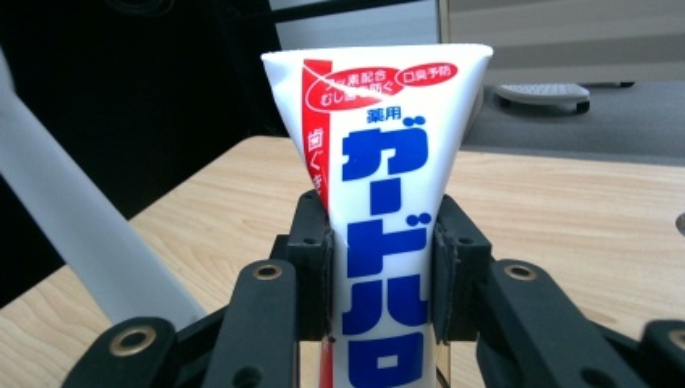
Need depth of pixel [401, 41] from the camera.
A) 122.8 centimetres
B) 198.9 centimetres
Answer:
A
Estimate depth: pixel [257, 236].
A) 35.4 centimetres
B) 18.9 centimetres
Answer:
A
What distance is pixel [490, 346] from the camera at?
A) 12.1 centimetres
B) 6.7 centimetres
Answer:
B
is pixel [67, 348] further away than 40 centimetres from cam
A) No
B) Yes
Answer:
A
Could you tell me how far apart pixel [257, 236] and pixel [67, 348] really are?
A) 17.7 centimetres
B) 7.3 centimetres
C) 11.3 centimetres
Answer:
A
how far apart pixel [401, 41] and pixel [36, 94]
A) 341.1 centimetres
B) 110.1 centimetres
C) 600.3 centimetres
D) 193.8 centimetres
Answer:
B
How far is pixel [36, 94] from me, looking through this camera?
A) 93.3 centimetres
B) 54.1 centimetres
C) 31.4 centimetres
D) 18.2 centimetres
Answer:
A
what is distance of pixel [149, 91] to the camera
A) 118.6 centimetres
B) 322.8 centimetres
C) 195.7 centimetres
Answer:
A
